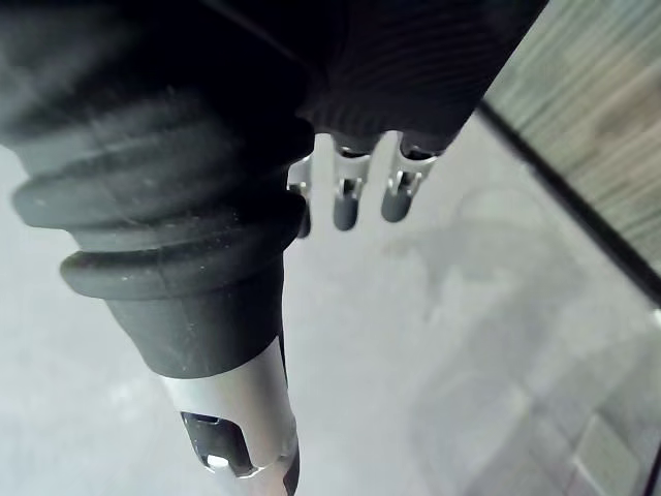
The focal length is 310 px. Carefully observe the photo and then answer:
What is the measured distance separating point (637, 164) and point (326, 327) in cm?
52.2

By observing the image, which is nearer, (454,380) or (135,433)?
(135,433)

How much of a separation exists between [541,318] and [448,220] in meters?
0.19

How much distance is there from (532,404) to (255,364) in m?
0.45

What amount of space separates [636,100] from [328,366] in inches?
21.73

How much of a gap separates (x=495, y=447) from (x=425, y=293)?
18.7 cm

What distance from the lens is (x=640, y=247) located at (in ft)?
1.64

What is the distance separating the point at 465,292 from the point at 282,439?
1.329 feet

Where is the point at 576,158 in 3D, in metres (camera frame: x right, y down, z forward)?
(0.418, -0.167, 0.511)

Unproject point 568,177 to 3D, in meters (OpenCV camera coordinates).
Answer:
(0.421, -0.142, 0.533)

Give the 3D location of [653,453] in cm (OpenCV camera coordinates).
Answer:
(44.9, 26.1, 40.7)

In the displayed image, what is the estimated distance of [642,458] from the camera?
39.7cm

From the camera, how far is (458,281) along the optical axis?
43.5cm

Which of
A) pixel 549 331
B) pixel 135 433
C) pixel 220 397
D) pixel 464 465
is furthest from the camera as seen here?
pixel 549 331

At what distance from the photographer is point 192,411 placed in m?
0.07

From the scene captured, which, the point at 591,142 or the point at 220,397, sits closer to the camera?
the point at 220,397

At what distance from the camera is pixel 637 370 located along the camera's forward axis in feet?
1.50

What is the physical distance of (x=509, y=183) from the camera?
560mm

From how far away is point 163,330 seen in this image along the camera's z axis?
58 millimetres

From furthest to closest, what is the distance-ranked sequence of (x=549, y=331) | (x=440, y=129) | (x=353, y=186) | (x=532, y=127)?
(x=532, y=127)
(x=549, y=331)
(x=353, y=186)
(x=440, y=129)

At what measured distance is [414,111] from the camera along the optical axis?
9.0 centimetres

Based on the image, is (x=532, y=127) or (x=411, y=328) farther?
(x=532, y=127)

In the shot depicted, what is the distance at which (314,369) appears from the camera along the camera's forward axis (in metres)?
0.33
